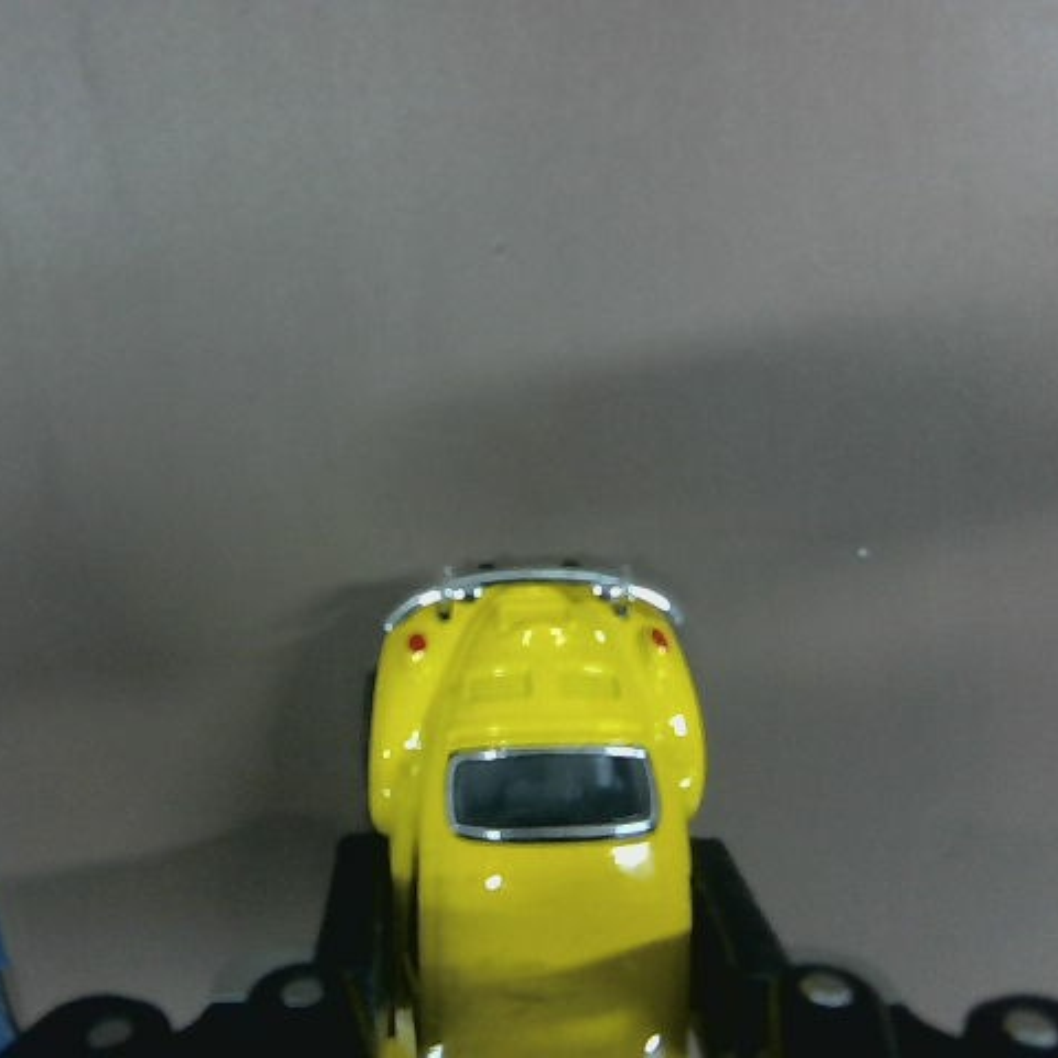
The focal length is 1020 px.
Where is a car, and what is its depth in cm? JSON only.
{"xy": [536, 816], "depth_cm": 12.3}
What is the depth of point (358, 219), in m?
0.145
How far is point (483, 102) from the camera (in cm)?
14.2
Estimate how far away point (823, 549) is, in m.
0.159
